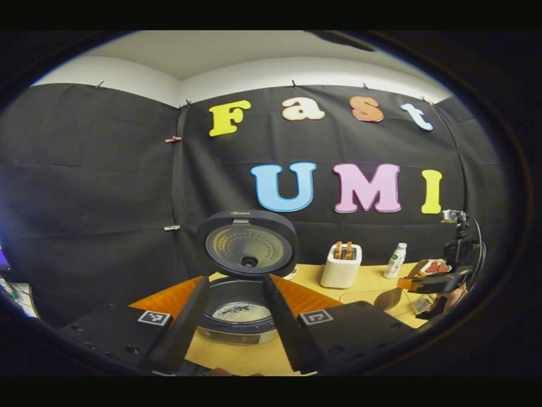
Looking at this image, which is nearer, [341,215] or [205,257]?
[205,257]

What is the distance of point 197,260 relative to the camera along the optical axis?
1135 millimetres

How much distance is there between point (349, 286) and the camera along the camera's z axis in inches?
23.42

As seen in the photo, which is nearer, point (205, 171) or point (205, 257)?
point (205, 257)

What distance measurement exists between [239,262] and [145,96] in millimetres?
1259

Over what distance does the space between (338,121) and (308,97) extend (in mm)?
228

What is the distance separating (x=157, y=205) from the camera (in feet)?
3.177

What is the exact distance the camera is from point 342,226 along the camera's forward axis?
2.940 feet

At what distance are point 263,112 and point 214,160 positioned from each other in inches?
17.37

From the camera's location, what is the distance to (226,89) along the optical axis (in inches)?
41.08

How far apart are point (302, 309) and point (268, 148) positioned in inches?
36.66

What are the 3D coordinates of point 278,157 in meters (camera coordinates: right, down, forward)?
(0.043, -0.269, 0.920)

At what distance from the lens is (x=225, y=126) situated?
0.982 m

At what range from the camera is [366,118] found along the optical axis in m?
0.790

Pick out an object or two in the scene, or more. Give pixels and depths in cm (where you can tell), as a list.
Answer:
- bottle (395, 261)
- rice cooker (240, 316)
- white toaster (340, 270): 59.8 cm
- plate (433, 267)
- wire chopstick holder (423, 304)
- wooden spoon (387, 298)

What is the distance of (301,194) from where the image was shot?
923 millimetres

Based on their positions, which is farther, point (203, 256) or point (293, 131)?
point (293, 131)

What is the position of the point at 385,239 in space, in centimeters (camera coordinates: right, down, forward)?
(63.2, 21.1, 81.8)
